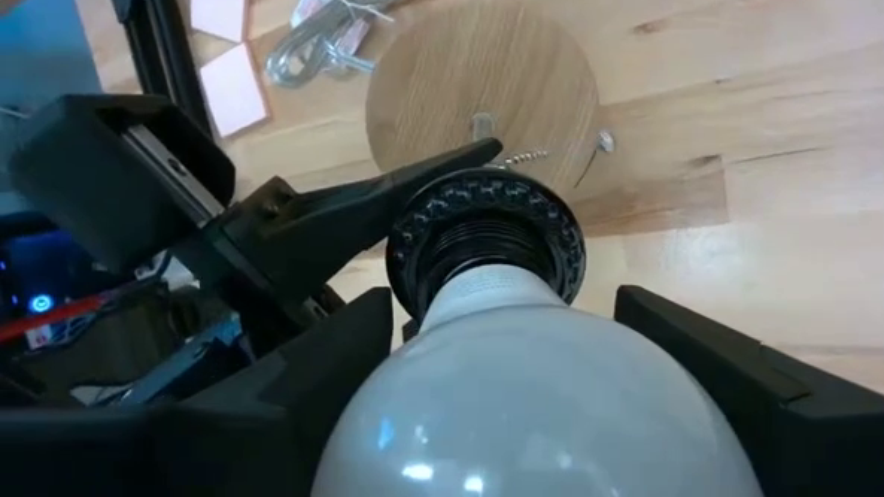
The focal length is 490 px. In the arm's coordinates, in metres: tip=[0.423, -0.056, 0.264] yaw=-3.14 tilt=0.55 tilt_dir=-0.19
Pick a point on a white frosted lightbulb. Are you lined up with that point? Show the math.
White frosted lightbulb: pixel (513, 385)
Where the gripper would land: (690, 169)
Gap right in the picture ~ 0.021 m, ignoring height (the point only appears left of the landing spot because of the viewpoint)
Gap up in the picture ~ 0.012 m, ignoring height (the point only appears below the landing spot because of the viewpoint)
Picture right, in the arm's axes = (cos(yaw), sin(yaw)) = (cos(-3.14), sin(-3.14)) = (-1.000, -0.002)
Picture up, in the arm's axes = (-sin(yaw), cos(yaw)) = (0.002, -1.000)
Move = gap right * picture right + gap up * picture up = 0.021 * (-1.000, -0.002) + 0.012 * (0.002, -1.000) = (-0.021, -0.012) m
Target = tip + move = (0.423, -0.056) + (-0.021, -0.012) = (0.402, -0.068) m
Distance to move = sqrt((-0.021)**2 + (-0.012)**2) = 0.024 m
Lined up (within 0.02 m)? 0.024 >= 0.02, so no
